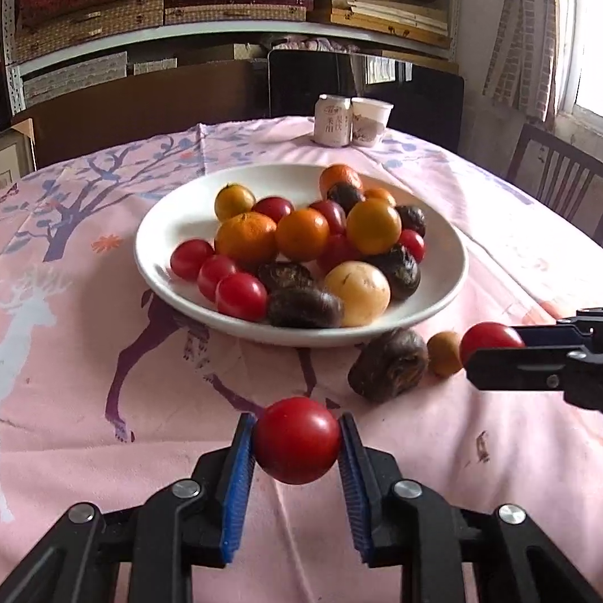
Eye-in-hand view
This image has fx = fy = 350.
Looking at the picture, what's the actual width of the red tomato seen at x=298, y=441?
~2.9 cm.
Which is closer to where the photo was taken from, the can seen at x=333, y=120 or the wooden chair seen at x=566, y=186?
The can.
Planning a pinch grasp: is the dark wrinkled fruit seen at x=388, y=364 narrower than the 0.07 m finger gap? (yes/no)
Yes.
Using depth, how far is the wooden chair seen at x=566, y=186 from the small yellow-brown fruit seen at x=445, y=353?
~94.3 cm.
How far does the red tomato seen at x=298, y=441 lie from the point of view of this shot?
~10.3 cm.
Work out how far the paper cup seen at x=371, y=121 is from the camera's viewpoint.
~50.6 cm.
